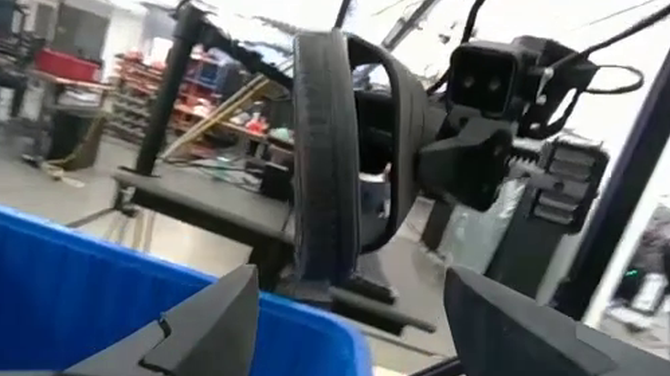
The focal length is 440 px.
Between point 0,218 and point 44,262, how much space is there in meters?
0.063

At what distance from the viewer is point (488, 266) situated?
12.582ft

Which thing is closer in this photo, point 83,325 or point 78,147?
point 83,325

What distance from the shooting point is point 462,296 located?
3.78 inches

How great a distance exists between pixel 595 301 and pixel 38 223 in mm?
681

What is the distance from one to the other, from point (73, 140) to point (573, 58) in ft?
13.960

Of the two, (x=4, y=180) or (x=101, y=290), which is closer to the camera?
(x=101, y=290)

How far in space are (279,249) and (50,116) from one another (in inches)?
142.69

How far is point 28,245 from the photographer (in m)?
0.421

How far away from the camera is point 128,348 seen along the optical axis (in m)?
0.062

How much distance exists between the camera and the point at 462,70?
32.5cm

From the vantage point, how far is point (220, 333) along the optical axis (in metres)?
0.074

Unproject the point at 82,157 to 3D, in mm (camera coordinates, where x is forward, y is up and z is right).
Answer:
(3867, 277, -2312)

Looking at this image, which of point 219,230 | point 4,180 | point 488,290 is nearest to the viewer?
point 488,290

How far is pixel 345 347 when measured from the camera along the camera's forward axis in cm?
41.0

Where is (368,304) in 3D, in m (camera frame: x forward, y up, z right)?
(0.870, -0.234, 0.066)

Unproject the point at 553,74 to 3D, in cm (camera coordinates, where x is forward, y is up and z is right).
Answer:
(34.4, 8.7, 16.7)

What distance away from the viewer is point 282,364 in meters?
0.438

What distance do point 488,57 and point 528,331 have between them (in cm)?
27.7

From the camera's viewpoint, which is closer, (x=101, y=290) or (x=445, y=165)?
(x=445, y=165)

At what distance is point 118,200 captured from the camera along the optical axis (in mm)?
992

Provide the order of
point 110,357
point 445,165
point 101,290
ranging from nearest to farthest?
point 110,357 → point 445,165 → point 101,290

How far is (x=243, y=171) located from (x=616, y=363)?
4.245 feet
